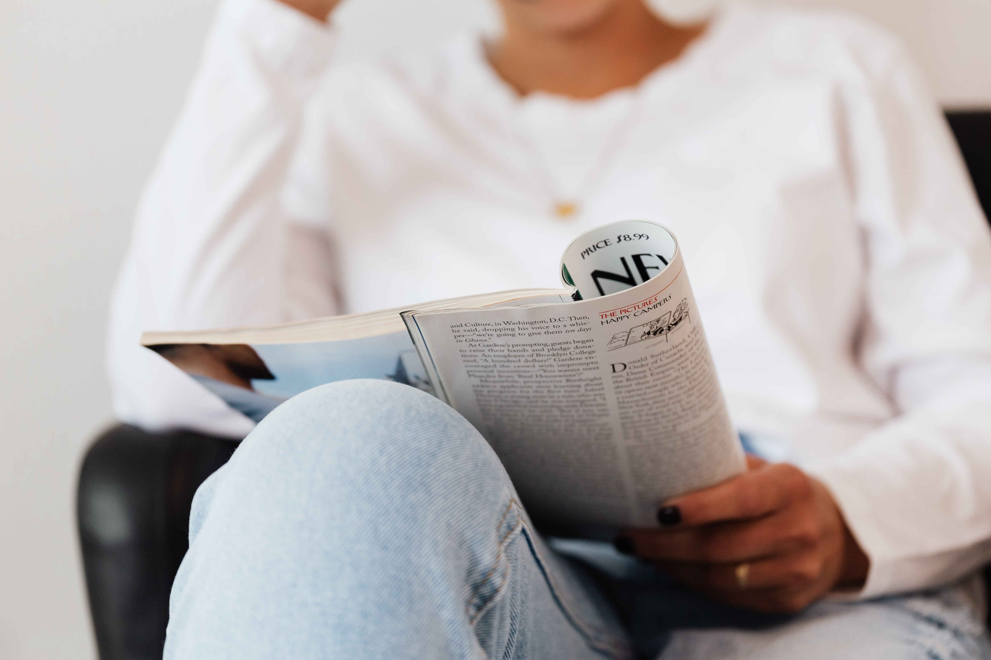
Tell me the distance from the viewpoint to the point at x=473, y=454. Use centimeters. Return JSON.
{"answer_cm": 44.3}
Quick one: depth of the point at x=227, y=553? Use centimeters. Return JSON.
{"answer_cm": 41.5}
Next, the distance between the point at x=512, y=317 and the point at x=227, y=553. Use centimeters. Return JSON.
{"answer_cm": 16.5}
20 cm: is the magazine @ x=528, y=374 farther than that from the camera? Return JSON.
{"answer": true}
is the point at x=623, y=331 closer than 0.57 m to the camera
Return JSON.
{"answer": true}
